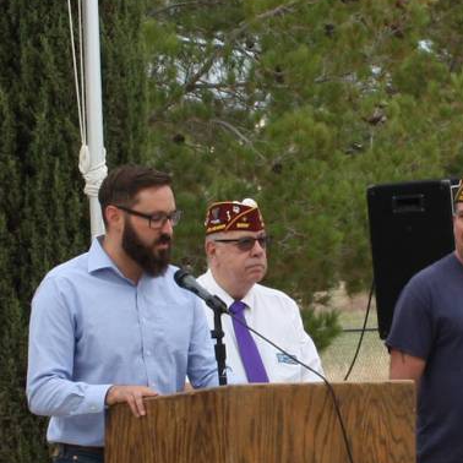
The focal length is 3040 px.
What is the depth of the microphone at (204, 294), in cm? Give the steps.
Edge pixels: (174, 273), (228, 312)
True size parallel to the image plane ≈ 18.1 cm
Size in pixels = √((228 - 174)² + (312 - 273)²) = 67 px
Distance = focal length · true size / size in pixels = 3040 · 18.1 / 67 = 821.3 cm
